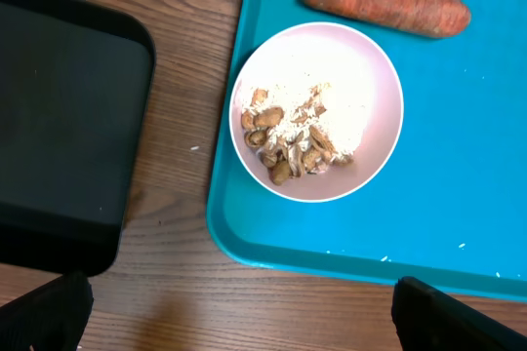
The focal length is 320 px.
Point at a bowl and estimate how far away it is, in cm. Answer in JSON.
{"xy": [344, 52], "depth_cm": 21.8}
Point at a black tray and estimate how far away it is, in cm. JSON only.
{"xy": [43, 62], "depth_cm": 23.0}
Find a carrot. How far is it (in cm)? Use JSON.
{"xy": [435, 19], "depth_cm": 22.7}
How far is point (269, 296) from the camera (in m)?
0.29
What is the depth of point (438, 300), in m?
0.08
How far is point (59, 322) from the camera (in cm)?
8.0
